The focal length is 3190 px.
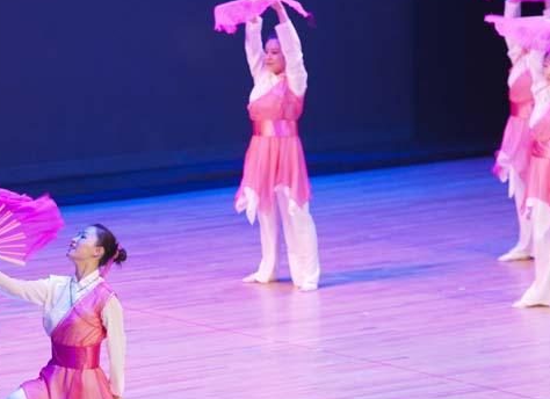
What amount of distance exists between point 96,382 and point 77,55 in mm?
13071

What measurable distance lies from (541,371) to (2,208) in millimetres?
2852

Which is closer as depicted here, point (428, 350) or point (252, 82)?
point (428, 350)

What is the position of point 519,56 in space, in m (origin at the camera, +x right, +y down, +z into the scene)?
(1.22, -0.72, 16.02)

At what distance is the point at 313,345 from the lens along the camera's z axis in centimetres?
1260

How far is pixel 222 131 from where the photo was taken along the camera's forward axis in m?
23.4

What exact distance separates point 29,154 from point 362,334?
9.45 meters

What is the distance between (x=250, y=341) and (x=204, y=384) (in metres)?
1.35

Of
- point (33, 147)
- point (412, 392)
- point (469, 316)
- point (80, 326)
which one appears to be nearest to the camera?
point (80, 326)

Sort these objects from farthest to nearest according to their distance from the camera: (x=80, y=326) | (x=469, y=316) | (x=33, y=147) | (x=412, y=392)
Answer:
(x=33, y=147) → (x=469, y=316) → (x=412, y=392) → (x=80, y=326)

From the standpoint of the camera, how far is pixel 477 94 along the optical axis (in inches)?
978

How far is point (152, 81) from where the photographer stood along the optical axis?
22.8m

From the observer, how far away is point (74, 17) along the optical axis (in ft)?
72.2

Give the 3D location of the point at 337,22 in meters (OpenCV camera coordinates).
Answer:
(0.47, -1.33, 23.98)

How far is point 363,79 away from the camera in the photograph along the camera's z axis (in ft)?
80.1

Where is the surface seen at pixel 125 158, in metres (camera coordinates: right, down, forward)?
(-1.06, -0.29, 22.80)

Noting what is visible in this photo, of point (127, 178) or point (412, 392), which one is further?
point (127, 178)

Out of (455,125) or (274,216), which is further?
(455,125)

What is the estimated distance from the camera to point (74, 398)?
361 inches

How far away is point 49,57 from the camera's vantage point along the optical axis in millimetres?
21996

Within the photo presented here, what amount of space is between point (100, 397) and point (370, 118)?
15527mm

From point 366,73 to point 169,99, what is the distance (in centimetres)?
207

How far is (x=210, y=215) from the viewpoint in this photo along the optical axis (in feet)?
64.3
